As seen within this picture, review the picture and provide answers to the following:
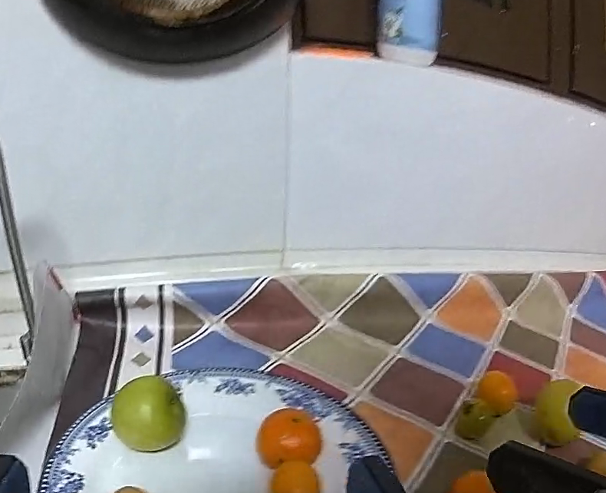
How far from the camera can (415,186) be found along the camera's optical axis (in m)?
0.467

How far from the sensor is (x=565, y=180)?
1.704ft

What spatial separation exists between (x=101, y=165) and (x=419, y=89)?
0.300m

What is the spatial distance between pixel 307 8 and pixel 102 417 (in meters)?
0.418

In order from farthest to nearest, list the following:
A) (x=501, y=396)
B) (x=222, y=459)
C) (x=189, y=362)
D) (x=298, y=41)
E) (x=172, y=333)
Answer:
(x=298, y=41) → (x=172, y=333) → (x=189, y=362) → (x=501, y=396) → (x=222, y=459)

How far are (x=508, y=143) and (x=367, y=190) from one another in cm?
17.8

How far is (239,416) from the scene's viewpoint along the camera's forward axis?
313 millimetres

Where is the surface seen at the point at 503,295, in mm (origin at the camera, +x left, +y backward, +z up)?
(-230, -500, -45)

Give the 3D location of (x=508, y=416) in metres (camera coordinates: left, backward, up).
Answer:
(-0.176, -0.346, -0.127)

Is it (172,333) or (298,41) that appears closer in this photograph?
(172,333)

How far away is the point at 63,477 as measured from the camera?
0.759ft

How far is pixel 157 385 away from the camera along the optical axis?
0.273 m

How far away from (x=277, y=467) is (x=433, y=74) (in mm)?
373

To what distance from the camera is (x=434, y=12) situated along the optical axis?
0.417 meters

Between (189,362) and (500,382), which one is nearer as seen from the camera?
(500,382)

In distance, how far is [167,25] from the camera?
1.050 feet

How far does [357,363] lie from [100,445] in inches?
8.80

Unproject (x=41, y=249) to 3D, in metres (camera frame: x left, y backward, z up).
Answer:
(0.236, -0.385, 0.004)

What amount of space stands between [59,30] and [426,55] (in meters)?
0.331

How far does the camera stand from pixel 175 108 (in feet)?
1.238

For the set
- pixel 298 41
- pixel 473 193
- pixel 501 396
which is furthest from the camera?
pixel 473 193

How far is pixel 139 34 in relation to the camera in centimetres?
32.1

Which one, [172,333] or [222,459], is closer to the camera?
[222,459]
